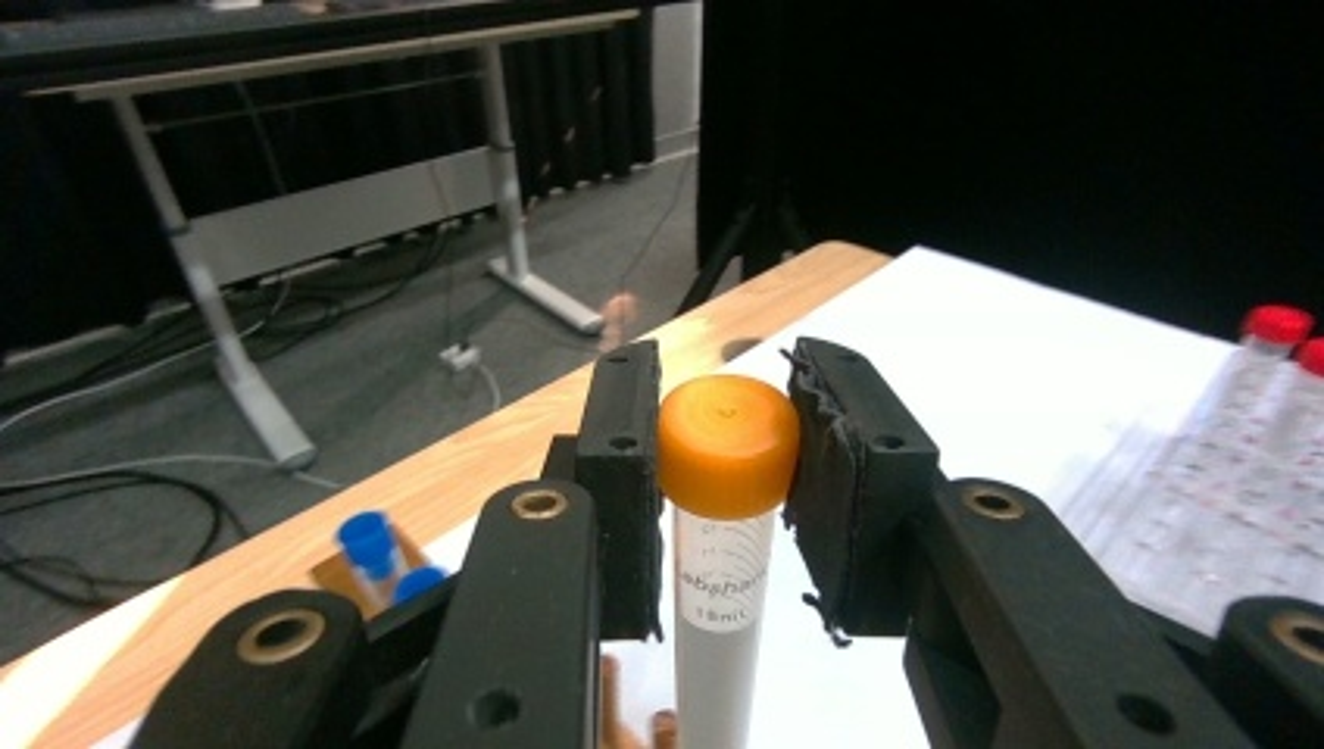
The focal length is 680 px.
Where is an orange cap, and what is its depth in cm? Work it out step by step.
Position in the image: (729, 425)
Endpoints: (729, 376), (729, 519)
Span in pixels = 519 − 376 = 143 px
Physical span ≈ 1.8 cm
Distance = focal length × physical span / span in pixels = 680 × 1.8 / 143 = 8.6 cm
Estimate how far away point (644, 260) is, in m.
2.094
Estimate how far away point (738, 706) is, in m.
0.125
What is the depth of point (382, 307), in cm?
187.1
